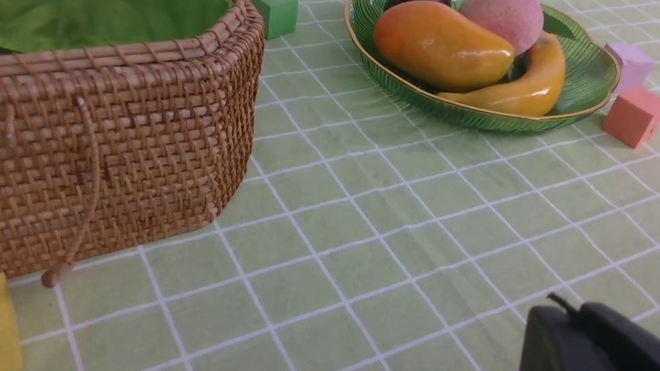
For this photo, is pixel (574,125) or pixel (448,205) closer to the camera?
(A) pixel (574,125) (B) pixel (448,205)
-> (B) pixel (448,205)
How far is pixel (265,288) located from pixel (497,233)?
(A) 68 millimeters (B) 111 millimeters (C) 180 millimeters
-> (C) 180 millimeters
Compute the depth of pixel (151,264) in camera coordinates.
(A) 233 millimeters (B) 362 millimeters
-> (B) 362 millimeters
Give me the range from the camera to pixel (305,130).
(A) 1993 millimeters (B) 994 millimeters (C) 3997 millimeters (D) 496 millimeters
-> (D) 496 millimeters
Pixel (265,288) vs pixel (497,233): is the first one farther from the camera?
(A) No (B) Yes
-> (A) No
